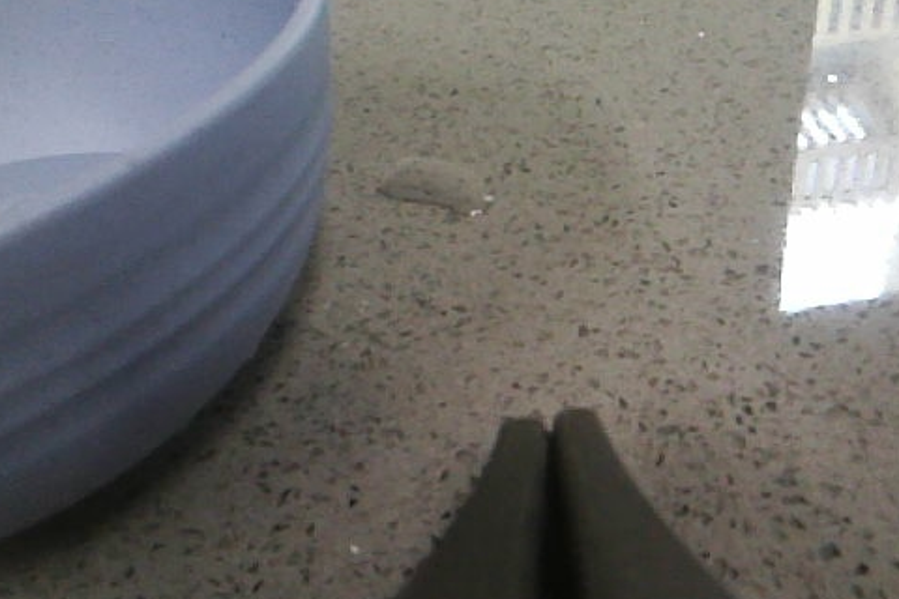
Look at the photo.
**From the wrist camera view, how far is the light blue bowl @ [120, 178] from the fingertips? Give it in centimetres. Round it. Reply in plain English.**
Straight-line range from the fingertips to the light blue bowl @ [120, 178]: 6 centimetres.

